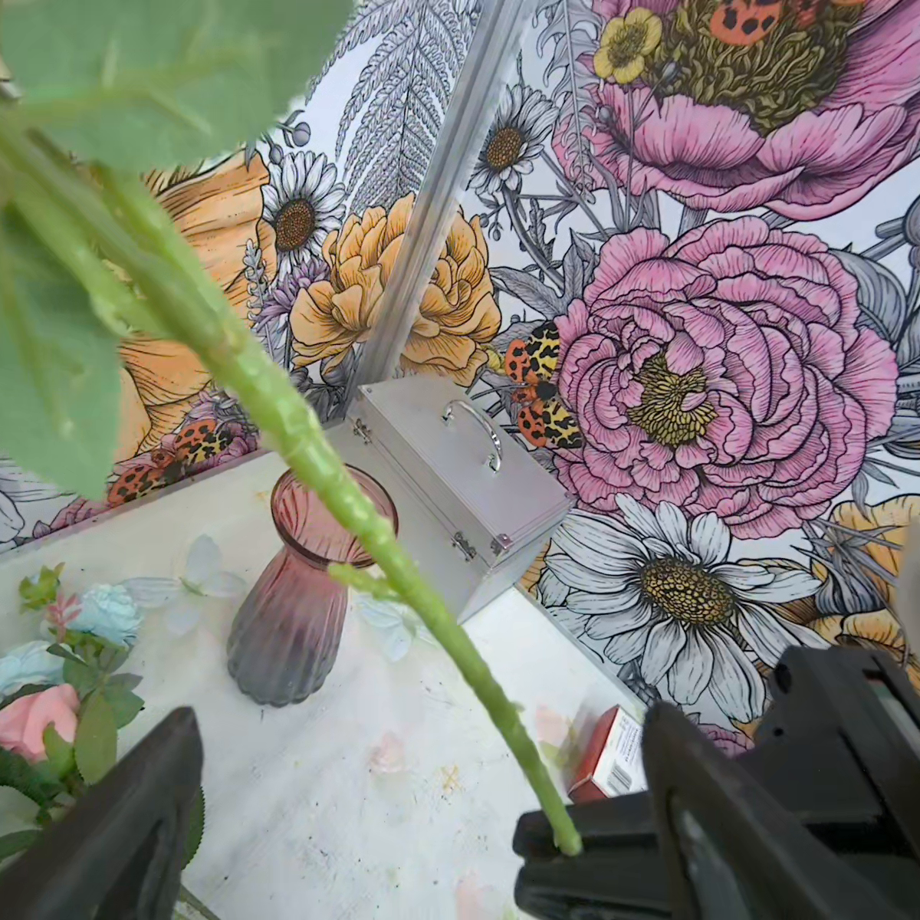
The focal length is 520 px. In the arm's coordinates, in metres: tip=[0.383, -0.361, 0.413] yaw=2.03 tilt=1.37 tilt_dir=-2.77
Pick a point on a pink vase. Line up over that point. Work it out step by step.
Pink vase: pixel (300, 591)
Going straight down, the gripper lands: below the image
Error right in the image ≈ -0.003 m
Error up in the image ≈ 0.204 m
Image right, in the arm's axes = (cos(yaw), sin(yaw)) = (cos(2.03), sin(2.03)) = (-0.443, 0.896)
Image up, in the arm's axes = (-sin(yaw), cos(yaw)) = (-0.896, -0.443)
Move = error right · image right + error up · image up = -0.003 · (-0.443, 0.896) + 0.204 · (-0.896, -0.443) = (-0.181, -0.093) m
Goal = tip + move = (0.383, -0.361) + (-0.181, -0.093) = (0.202, -0.454) m
Distance to move = √((-0.181)² + (-0.093)²) = 0.203 m
Lined up before moving (within 0.02 m)? 0.203 ≥ 0.02, so no
